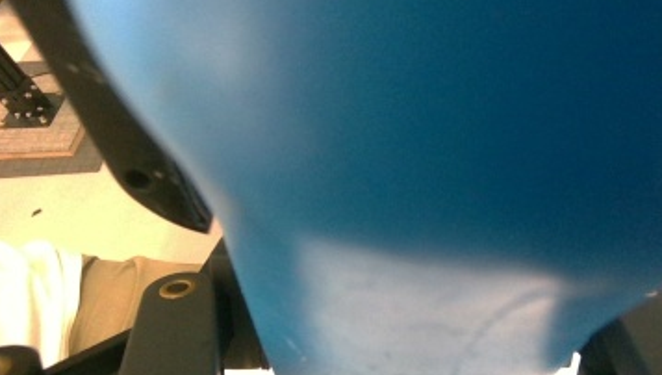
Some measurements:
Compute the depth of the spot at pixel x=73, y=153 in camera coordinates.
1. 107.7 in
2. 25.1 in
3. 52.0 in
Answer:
3
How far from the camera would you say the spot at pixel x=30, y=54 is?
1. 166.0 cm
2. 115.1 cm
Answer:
1
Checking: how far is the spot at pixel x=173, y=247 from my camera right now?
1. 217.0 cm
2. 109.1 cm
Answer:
2
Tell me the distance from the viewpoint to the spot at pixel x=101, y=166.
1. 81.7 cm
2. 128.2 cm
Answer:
2
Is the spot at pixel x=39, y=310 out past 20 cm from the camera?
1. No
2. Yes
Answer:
2
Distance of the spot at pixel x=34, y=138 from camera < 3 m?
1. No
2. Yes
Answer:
2
